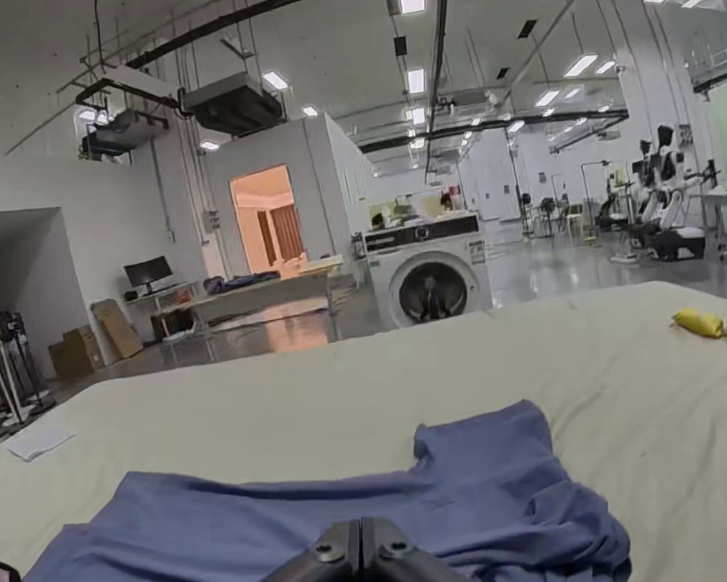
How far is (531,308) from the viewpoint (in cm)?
104.1

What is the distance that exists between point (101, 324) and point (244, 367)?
16.419 ft

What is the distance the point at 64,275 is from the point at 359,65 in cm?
686.4

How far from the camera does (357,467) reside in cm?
49.2

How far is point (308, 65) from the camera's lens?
796.2cm

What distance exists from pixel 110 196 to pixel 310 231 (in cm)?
338.1

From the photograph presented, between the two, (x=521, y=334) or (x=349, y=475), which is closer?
(x=349, y=475)

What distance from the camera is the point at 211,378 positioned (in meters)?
1.054

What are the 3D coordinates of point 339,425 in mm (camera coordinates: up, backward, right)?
(-213, -625, -38)

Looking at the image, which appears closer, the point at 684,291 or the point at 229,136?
the point at 684,291

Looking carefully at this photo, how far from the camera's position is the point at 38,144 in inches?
236.54

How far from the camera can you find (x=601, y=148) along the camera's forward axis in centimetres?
692.7

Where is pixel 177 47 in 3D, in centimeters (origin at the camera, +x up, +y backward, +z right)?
(299.9, -410.9, -220.9)

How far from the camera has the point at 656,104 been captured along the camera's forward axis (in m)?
5.182

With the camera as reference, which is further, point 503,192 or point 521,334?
point 503,192

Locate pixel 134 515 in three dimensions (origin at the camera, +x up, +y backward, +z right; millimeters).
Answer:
(-290, -435, -312)

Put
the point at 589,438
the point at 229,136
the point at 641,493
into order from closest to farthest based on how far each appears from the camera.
the point at 641,493, the point at 589,438, the point at 229,136

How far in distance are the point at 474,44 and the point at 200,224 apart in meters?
6.601

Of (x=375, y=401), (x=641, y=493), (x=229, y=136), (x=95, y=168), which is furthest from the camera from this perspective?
(x=229, y=136)

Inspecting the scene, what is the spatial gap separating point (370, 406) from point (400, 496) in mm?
266

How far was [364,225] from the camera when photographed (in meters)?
7.510

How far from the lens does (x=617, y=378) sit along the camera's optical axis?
0.548 m

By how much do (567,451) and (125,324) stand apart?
236.83 inches
